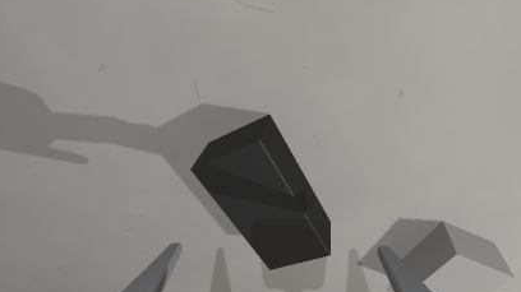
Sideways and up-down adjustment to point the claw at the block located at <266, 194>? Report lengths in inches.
Roughly 0.3 inches to the left and 0.6 inches up.
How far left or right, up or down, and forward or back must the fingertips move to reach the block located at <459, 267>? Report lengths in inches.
Go 3.9 inches to the right, 1.2 inches down and 0.9 inches forward.
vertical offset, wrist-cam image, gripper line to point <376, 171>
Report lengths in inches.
Move 0.7 inches up.
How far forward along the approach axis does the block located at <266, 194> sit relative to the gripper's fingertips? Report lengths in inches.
0.9 inches along the approach axis.
